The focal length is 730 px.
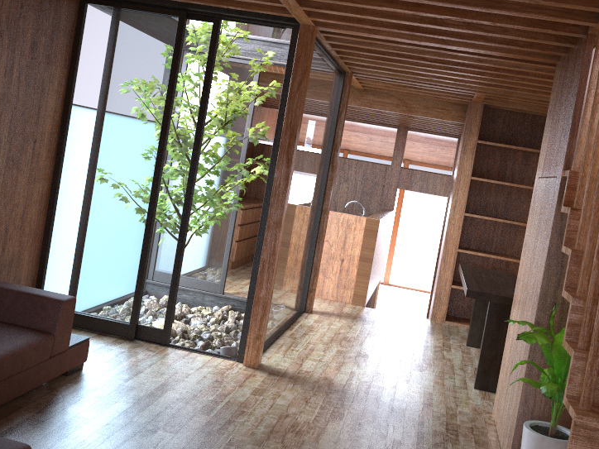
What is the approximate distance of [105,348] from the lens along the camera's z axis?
484 centimetres

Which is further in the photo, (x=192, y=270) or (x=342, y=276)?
(x=342, y=276)

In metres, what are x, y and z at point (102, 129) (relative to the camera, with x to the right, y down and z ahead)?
(-1.36, -0.66, 5.08)

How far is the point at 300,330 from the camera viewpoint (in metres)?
6.23

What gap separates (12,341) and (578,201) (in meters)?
2.80

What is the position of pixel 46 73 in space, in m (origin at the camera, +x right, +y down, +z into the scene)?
(-1.65, -0.99, 4.82)

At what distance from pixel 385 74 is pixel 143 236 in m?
2.77

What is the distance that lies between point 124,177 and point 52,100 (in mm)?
693

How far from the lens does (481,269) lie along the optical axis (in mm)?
6607

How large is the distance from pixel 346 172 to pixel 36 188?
18.9 ft

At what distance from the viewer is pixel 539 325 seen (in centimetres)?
375

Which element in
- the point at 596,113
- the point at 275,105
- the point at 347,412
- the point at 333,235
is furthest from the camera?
the point at 275,105

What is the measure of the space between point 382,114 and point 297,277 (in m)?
2.98

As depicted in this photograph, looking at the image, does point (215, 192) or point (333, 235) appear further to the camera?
point (333, 235)

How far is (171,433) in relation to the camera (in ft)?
12.0

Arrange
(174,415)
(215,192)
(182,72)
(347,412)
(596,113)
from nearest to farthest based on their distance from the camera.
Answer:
(596,113), (174,415), (347,412), (182,72), (215,192)

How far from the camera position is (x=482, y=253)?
7484 millimetres

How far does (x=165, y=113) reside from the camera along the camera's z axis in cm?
497

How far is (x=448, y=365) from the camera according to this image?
19.2 feet

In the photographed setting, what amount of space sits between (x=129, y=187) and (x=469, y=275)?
110 inches

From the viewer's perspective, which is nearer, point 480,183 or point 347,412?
point 347,412

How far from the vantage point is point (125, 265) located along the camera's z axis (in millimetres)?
5104

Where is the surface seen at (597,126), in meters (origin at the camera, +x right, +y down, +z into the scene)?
(1.31, -0.43, 3.17)
